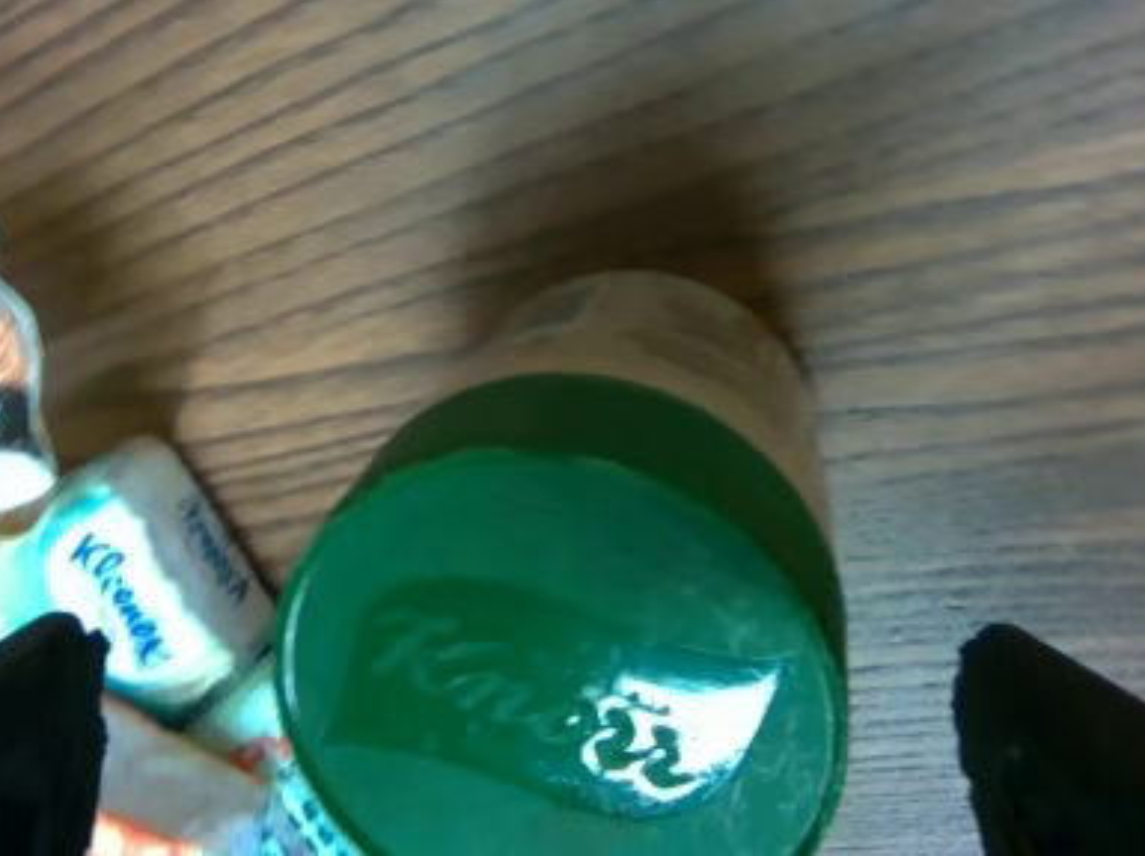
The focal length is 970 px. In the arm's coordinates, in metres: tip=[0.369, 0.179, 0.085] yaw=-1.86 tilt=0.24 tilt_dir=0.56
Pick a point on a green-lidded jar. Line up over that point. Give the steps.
Green-lidded jar: pixel (566, 613)
Where the gripper would land: (560, 642)
Error right in the image ≈ 0.000 m
Error up in the image ≈ 0.003 m
Image right, in the arm's axes = (cos(yaw), sin(yaw)) = (cos(-1.86), sin(-1.86)) = (-0.285, -0.958)
Image up, in the arm's axes = (-sin(yaw), cos(yaw)) = (0.958, -0.285)
Move = error right × image right + error up × image up = 0.000 × (-0.285, -0.958) + 0.003 × (0.958, -0.285) = (0.003, -0.001) m
New position = tip + move = (0.369, 0.179) + (0.003, -0.001) = (0.372, 0.178) m
Distance to move = √(0.003² + (-0.001)²) = 0.003 m
Already lined up (within 0.02 m)? 0.003 < 0.02, so yes
